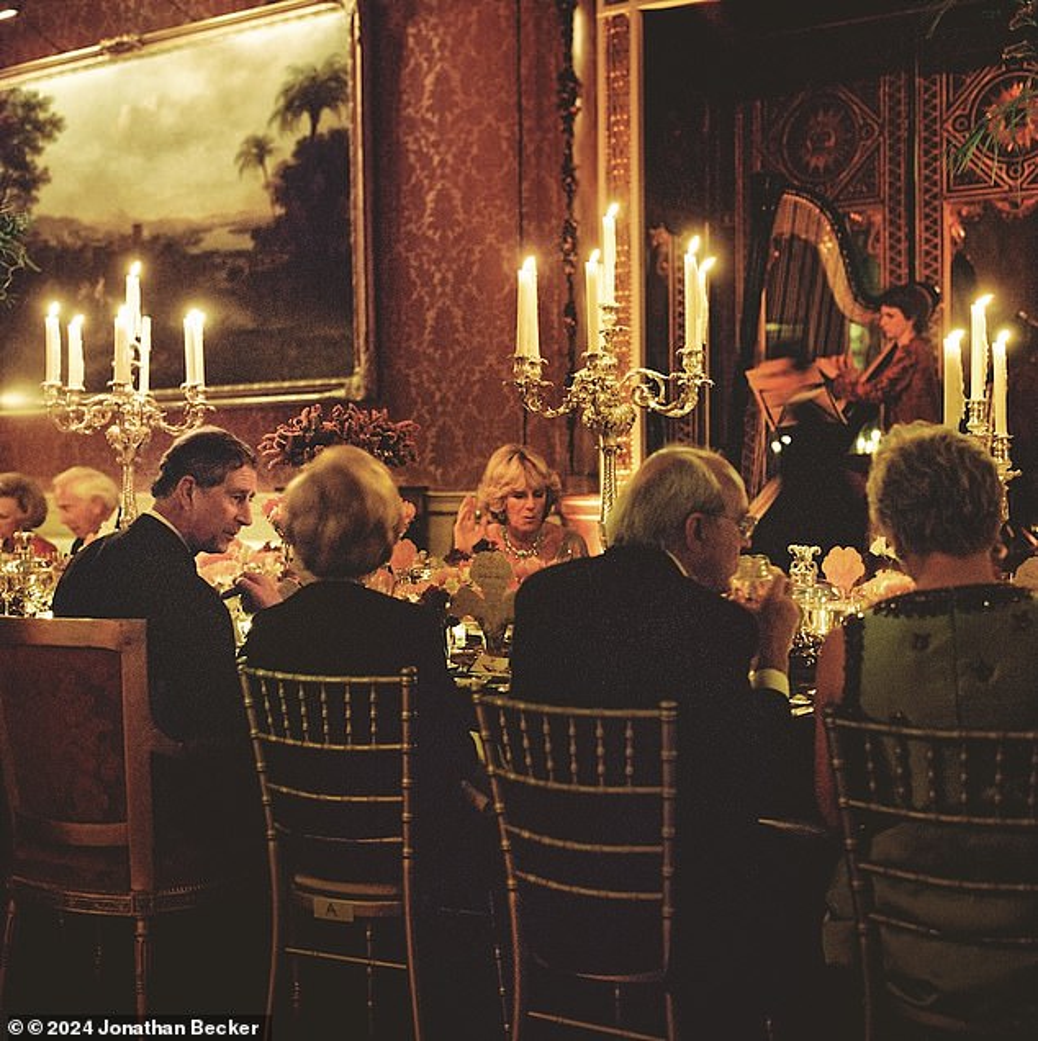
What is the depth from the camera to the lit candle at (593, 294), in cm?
317.0
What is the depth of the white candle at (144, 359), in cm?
390.2
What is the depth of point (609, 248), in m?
3.06
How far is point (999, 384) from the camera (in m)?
3.49
